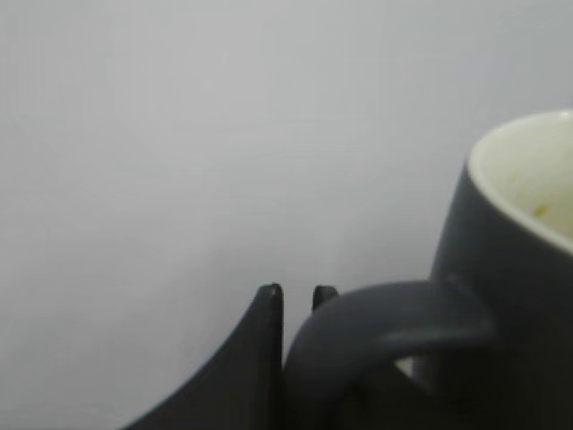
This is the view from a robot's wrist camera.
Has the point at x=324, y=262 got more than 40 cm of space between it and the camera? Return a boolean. false
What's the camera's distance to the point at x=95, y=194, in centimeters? Roughly 28.4 cm from the viewpoint.
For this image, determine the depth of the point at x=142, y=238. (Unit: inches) Somewhere near 11.4 in.
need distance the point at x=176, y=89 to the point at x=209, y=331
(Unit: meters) 0.165 m
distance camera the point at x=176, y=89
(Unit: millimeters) Looks like 262 mm.
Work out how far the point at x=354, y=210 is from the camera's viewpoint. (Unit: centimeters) Looks like 27.6 cm.
